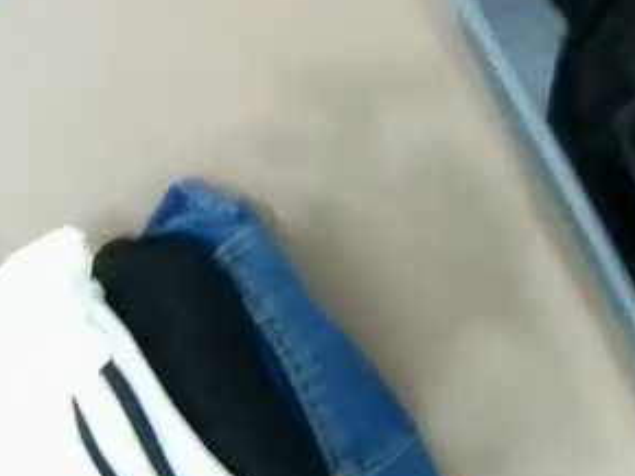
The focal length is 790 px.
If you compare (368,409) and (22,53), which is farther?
(22,53)

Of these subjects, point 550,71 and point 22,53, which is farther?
point 22,53

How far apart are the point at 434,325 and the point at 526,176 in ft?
0.30

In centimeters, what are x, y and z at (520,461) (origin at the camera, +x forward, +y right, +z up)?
(41.7, 11.1, -12.4)

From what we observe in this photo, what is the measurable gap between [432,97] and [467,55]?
0.03 m

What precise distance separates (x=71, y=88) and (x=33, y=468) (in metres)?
0.21

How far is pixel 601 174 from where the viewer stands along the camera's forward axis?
356mm

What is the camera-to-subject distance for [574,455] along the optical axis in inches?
16.26

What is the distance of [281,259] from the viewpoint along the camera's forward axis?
37.5 centimetres

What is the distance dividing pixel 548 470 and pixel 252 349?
191mm

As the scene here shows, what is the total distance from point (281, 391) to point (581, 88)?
0.20m

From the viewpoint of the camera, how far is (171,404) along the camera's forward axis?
318 mm

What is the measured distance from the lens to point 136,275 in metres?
0.33

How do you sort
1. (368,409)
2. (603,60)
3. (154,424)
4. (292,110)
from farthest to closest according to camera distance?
(292,110)
(368,409)
(603,60)
(154,424)

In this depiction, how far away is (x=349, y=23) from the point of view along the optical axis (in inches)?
16.08

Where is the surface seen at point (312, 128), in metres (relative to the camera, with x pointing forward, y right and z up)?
(0.416, -0.004, 0.058)

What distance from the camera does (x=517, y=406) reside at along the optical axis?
1.361 feet

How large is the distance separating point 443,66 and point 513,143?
5.4 cm

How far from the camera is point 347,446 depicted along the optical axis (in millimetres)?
365

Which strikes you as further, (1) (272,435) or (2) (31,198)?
(2) (31,198)

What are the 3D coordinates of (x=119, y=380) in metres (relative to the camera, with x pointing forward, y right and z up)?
(0.311, -0.081, -0.056)

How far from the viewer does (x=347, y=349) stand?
1.240 feet

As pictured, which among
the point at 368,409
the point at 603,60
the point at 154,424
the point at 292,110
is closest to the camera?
the point at 154,424
